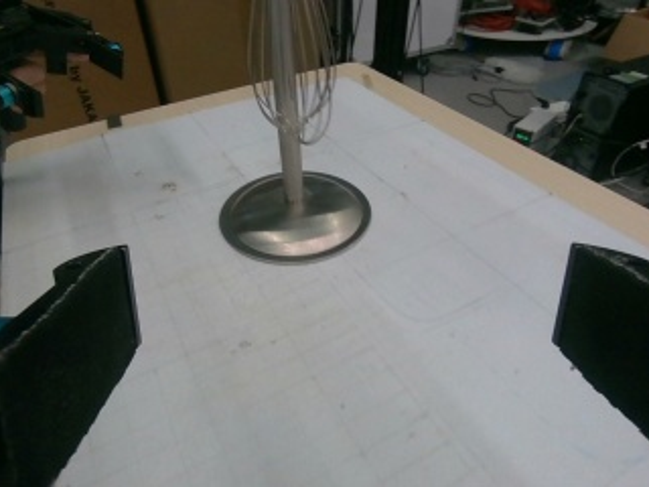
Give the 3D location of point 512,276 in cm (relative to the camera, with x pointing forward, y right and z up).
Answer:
(36.2, 15.0, -2.7)

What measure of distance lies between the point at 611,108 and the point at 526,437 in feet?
5.017

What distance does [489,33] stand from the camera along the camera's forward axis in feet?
8.188

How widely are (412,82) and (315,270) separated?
2267 millimetres

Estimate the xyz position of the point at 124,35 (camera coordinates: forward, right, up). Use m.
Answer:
(1.828, -0.856, 0.892)

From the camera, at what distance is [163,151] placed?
534mm

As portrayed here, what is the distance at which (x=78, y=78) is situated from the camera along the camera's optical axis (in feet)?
6.014

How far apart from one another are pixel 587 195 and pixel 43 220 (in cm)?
54.3

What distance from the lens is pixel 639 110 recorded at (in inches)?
57.68

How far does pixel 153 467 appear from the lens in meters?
0.248

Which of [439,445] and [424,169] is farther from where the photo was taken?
[424,169]

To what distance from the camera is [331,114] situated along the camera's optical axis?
60.4 cm

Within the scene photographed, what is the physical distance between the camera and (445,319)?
330 millimetres

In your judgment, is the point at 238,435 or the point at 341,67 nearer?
the point at 238,435

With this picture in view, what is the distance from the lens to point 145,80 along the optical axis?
1964mm

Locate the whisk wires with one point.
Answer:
(299,70)

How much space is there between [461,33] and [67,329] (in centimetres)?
294.2

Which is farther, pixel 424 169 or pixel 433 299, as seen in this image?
pixel 424 169
